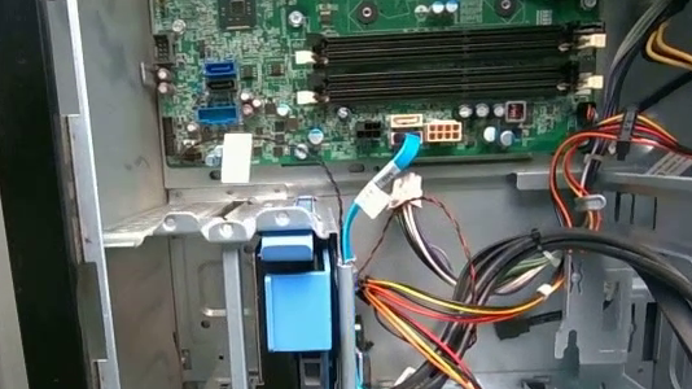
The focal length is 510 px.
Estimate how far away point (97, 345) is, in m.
0.162
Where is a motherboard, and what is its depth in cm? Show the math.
Location: (329, 43)
Edge pixels: (156, 47), (601, 47)
Span in the image = 601 - 156 = 445 px
Real span ≈ 23.8 cm
Depth = focal length × real span / span in the image = 510 × 23.8 / 445 = 27.3 cm
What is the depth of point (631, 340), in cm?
31.1
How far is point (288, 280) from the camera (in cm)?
16.6
